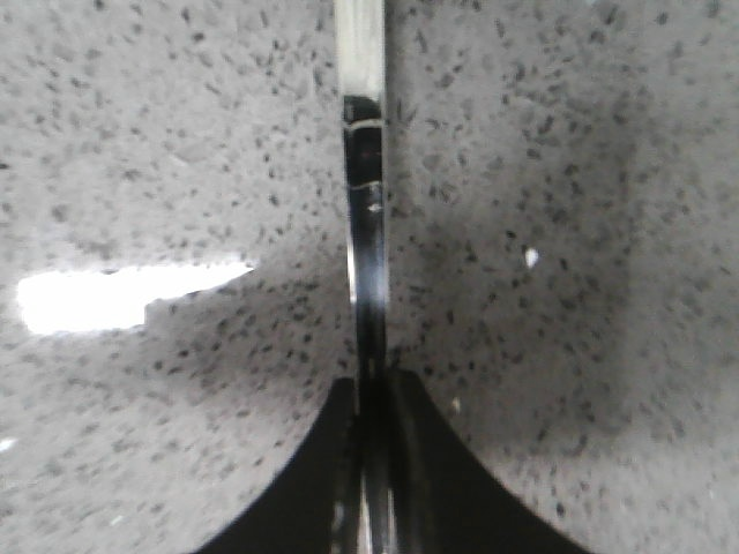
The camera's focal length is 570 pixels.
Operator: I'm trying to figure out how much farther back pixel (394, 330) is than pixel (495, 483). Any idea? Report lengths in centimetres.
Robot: Measured from the camera, pixel (394, 330) sits behind pixel (495, 483) by 4.8 cm.
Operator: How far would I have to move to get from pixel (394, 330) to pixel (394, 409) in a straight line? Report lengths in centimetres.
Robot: The distance separating pixel (394, 330) and pixel (394, 409) is roughly 2.7 cm.
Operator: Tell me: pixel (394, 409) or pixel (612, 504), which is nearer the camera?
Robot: Looking at pixel (394, 409) and pixel (612, 504), the camera sits closer to pixel (394, 409).
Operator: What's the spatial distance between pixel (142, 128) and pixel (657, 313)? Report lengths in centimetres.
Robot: A straight line from pixel (142, 128) to pixel (657, 313) would be 11.3 cm long.
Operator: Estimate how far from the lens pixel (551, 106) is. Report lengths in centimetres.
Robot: Measured from the camera, pixel (551, 106) is 11.2 cm away.
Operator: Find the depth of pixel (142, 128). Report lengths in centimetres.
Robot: Pixel (142, 128) is at a depth of 11.2 cm.
